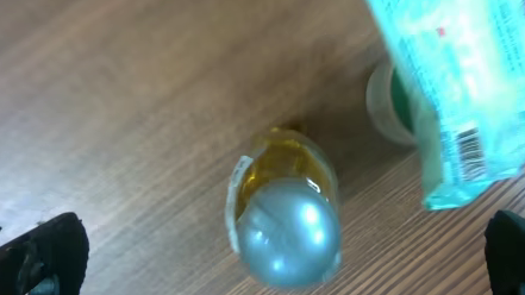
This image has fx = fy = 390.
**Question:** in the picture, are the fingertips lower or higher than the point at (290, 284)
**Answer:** In the picture, the fingertips appear higher than the point at (290, 284).

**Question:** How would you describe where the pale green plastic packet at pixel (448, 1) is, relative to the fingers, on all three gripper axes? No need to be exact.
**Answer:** Should be 0.07 m right, 0.03 m up and 0.11 m forward.

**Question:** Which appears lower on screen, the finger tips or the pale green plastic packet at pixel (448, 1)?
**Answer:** The finger tips are lower in the photo.

